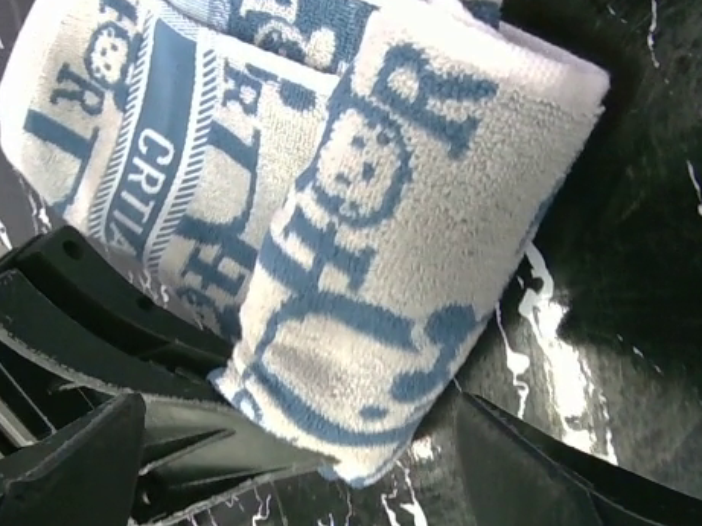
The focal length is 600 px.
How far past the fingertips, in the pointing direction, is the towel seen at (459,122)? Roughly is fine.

approx. 3cm

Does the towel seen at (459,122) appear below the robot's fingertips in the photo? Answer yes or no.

no

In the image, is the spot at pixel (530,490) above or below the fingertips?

below

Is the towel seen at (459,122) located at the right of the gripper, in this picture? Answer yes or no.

yes

